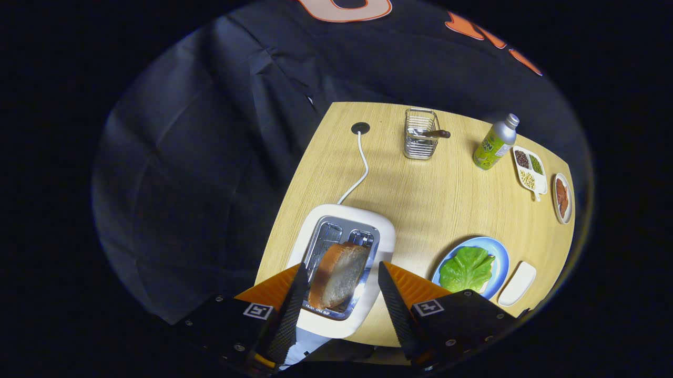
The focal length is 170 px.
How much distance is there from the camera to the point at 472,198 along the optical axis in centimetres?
32.2

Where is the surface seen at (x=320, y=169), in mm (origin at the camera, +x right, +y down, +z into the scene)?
(-56, -83, 465)

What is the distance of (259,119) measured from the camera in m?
0.627

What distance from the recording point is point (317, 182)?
45.1 cm

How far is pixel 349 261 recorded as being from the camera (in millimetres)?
169

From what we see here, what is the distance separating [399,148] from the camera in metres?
0.424

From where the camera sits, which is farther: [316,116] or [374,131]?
[316,116]

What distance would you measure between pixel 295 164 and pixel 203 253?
679 millimetres

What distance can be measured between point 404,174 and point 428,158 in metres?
0.080

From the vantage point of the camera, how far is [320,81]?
0.618 meters

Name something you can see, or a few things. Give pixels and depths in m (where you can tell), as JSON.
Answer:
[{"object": "toaster", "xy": [387, 231], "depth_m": 0.198}, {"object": "counter", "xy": [420, 193], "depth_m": 0.366}, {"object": "bottle", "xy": [495, 143]}, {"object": "wire cutlery basket", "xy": [417, 136]}]

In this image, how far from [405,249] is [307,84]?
2.649ft

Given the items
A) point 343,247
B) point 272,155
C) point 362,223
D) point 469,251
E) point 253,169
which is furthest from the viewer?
point 272,155

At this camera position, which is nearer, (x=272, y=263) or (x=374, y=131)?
(x=272, y=263)

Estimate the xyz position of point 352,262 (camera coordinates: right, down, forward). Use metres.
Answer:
(0.011, 0.082, 0.172)

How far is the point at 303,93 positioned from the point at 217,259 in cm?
90.9

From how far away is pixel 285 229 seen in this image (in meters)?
0.424

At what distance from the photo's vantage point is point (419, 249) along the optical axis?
1.054ft
